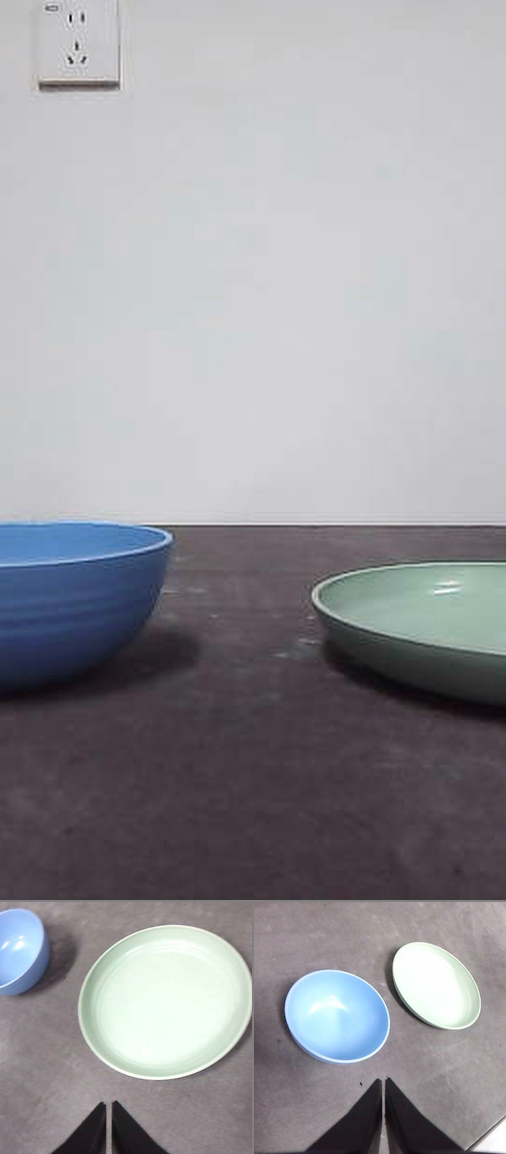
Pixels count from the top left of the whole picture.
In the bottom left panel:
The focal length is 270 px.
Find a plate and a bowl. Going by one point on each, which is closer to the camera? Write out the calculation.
Plate: at (166, 1001), depth: about 34.1 cm
Bowl: at (4, 951), depth: about 43.8 cm
Depths: 34.1 < 43.8
Answer: plate
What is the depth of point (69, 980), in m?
0.399
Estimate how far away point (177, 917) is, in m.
0.380
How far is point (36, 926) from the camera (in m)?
0.399
